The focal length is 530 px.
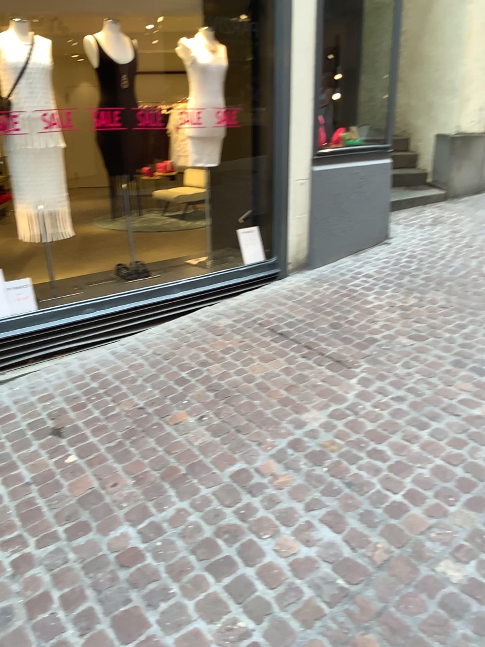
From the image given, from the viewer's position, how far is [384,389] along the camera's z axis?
9.35ft

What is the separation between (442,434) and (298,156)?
8.65 feet

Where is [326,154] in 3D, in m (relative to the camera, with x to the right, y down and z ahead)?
(0.76, -1.47, 4.84)

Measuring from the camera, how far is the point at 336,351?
3.27 meters

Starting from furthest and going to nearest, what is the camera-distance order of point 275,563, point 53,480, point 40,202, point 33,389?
point 40,202 > point 33,389 > point 53,480 > point 275,563

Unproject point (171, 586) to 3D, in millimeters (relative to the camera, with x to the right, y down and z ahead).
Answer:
(-239, 924, 1832)

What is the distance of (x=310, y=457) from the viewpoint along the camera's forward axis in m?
2.40

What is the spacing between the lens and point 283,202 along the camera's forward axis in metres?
4.40

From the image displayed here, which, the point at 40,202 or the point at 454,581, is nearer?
the point at 454,581

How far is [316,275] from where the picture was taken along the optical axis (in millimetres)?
4488

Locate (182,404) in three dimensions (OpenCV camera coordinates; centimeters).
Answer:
(-32, 47, 287)

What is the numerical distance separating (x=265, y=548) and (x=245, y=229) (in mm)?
3046

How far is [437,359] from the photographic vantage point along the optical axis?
3096mm

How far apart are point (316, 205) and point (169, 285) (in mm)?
1501

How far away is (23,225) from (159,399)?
1491 mm

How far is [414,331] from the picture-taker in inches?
136

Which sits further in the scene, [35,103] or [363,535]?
[35,103]

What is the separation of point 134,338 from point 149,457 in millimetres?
1311

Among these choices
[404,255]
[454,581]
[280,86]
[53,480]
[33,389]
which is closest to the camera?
[454,581]

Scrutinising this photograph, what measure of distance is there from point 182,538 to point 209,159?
304 cm

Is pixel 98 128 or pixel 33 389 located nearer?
pixel 33 389

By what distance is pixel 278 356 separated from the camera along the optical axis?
3.27 m

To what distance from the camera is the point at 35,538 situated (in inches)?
81.7
